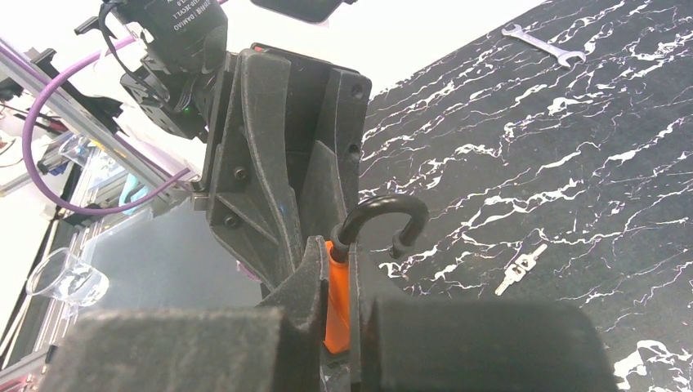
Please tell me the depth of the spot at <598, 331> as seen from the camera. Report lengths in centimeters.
33.4
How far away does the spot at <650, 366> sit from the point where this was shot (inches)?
12.0
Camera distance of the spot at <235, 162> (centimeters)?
18.1
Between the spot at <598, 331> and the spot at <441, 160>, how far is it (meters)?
0.294
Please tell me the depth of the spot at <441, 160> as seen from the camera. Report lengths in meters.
0.540
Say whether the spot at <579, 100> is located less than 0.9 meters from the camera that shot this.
Yes
